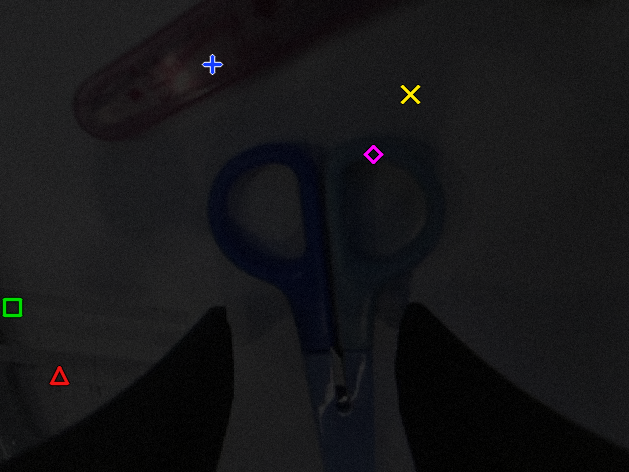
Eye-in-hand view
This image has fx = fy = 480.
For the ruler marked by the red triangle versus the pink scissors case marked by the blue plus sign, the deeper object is the ruler.
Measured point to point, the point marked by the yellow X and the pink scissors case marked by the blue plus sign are 4.1 cm apart.
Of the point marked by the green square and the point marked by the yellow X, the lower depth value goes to the point marked by the yellow X.
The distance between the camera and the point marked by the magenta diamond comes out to 10.3 cm.
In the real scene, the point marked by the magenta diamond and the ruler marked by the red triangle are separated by 9.3 cm, point to point.
